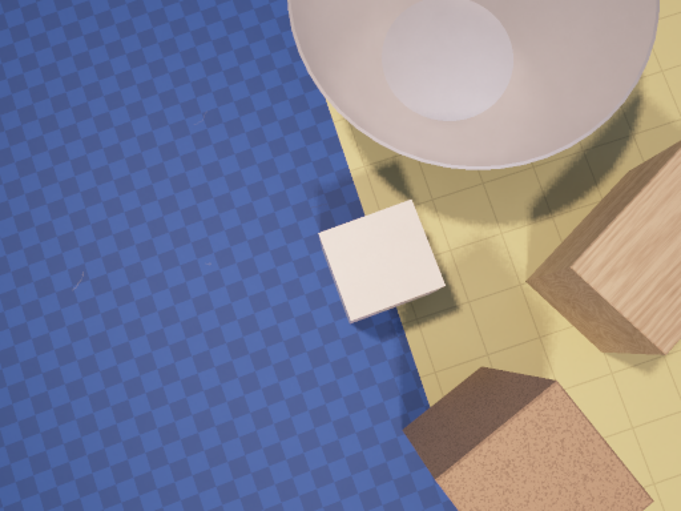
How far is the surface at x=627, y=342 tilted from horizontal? 90°
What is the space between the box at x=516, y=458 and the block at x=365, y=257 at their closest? 4.5 cm
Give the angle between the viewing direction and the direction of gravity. 8°
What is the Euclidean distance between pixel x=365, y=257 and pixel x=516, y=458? 10.8 cm
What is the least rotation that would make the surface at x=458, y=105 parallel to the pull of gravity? 90°
